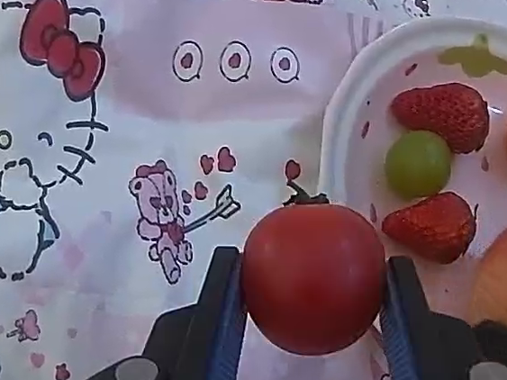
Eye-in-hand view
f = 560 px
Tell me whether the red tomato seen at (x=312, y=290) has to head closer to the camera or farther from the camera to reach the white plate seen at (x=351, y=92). farther
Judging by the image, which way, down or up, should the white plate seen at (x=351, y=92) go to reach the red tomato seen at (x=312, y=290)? down
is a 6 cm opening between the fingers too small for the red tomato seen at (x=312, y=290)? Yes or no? no
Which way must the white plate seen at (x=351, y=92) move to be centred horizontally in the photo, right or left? left
